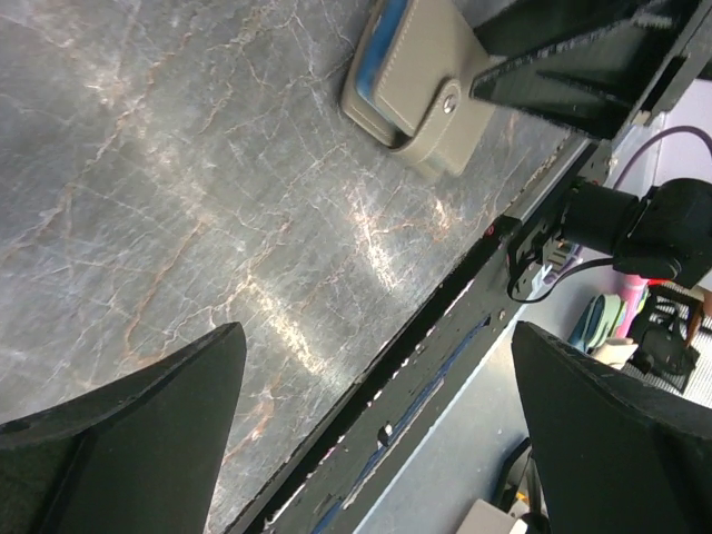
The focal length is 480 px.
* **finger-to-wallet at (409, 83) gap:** 14.0cm
